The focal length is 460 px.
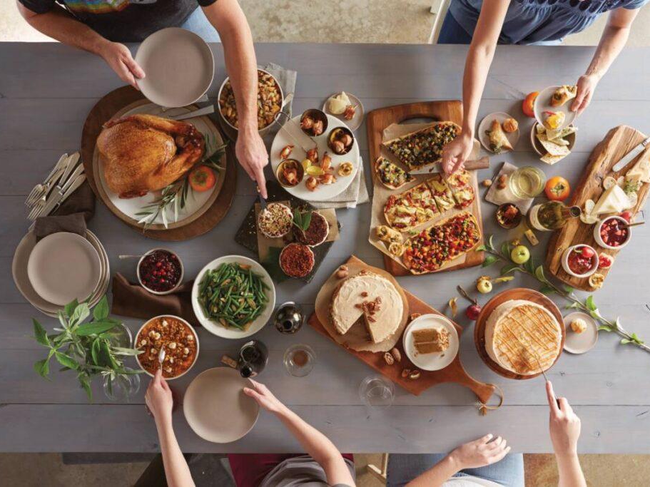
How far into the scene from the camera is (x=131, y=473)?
3110mm

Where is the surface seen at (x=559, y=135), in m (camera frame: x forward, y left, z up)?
(2.16, -1.08, 0.50)

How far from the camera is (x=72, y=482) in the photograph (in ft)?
10.2

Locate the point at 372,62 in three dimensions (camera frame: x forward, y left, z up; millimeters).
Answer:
(2216, -225, 869)

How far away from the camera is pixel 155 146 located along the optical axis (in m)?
1.93

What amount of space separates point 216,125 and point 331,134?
540 millimetres

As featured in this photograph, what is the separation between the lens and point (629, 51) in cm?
225

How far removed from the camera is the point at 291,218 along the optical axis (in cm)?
206

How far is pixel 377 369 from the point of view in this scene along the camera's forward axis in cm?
211

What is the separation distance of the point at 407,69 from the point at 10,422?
2.46 m

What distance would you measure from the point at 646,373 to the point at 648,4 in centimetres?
300

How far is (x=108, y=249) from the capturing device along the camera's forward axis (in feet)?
6.90

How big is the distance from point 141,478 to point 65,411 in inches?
26.8

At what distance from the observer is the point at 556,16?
2197 millimetres

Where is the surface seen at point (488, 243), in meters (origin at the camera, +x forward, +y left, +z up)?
(2.17, -0.76, 0.00)

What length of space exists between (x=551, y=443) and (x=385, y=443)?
76 cm

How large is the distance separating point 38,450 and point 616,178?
2914mm

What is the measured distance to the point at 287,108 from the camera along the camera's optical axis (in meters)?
2.17
